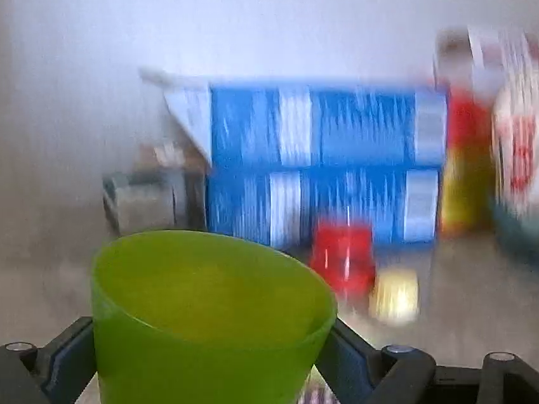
[request] If this photo were mirrored top-to-bottom, would the green cup at (211,329) appear on the right or left of the red cup at (341,246)?
[reply] left
[request] Someone faces the lens and wants the red cup at (341,246). Starting from the green cup at (211,329), which way should they reach, their left or right?
[reply] left
[request] If pixel size alone were used to judge real size, would that method overestimate or underestimate the red cup at (341,246) relative to the green cup at (211,329)?
[reply] underestimate
